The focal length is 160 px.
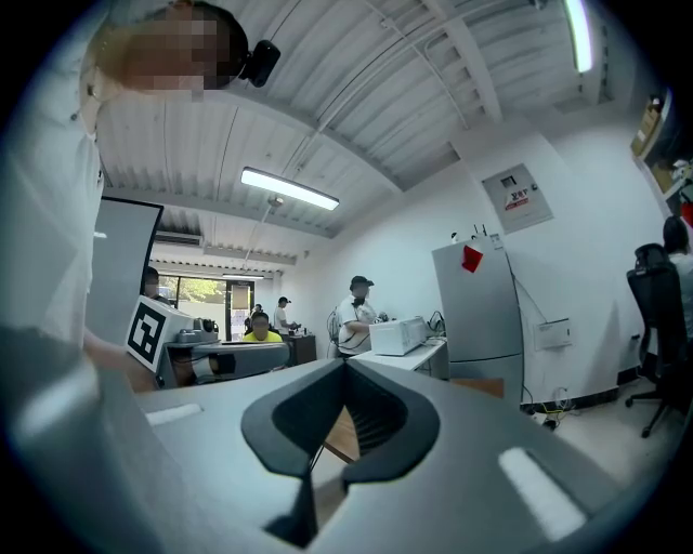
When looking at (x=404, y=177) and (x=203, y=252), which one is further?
(x=203, y=252)

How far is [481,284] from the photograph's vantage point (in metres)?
0.93

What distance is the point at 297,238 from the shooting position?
360.1 centimetres

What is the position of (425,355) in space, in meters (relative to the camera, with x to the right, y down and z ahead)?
(0.544, 0.560, 1.028)

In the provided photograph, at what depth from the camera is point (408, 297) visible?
6.659ft

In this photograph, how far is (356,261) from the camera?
279.7 centimetres

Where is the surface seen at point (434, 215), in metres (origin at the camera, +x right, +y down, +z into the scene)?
(1.070, -0.748, 1.812)

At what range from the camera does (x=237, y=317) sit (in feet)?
15.13

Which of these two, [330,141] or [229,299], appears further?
[229,299]

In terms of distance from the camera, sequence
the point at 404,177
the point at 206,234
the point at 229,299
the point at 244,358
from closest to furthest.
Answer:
the point at 244,358 → the point at 404,177 → the point at 206,234 → the point at 229,299

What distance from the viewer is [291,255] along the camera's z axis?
14.689ft

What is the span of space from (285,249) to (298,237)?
72.1cm

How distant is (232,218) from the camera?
7.243 ft

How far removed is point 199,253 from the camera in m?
2.75

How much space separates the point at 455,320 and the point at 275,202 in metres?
2.24

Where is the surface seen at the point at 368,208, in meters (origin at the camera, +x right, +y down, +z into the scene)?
(0.357, -1.171, 2.673)

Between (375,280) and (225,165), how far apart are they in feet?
8.46

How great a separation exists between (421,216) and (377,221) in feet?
2.49

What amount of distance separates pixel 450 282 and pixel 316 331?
121.89 inches

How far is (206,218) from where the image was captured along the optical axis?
2295mm

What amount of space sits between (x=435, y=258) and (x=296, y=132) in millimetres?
1839

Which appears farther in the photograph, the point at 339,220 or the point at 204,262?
the point at 204,262

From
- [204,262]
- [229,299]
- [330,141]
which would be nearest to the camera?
[330,141]
